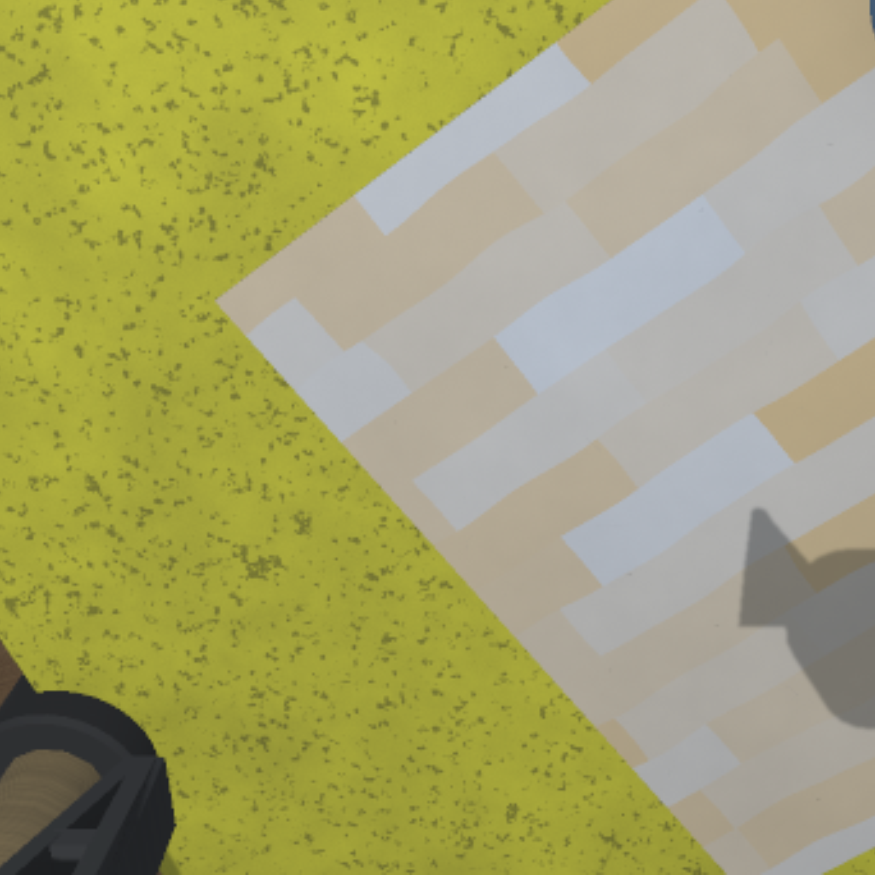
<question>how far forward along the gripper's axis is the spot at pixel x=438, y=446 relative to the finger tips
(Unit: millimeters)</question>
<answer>Around 385 millimeters.</answer>
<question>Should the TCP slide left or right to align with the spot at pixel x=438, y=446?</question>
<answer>Left.</answer>
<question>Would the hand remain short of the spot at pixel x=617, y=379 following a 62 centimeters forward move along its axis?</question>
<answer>No.</answer>
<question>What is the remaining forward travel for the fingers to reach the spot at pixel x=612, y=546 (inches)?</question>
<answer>Around 15.1 inches.</answer>
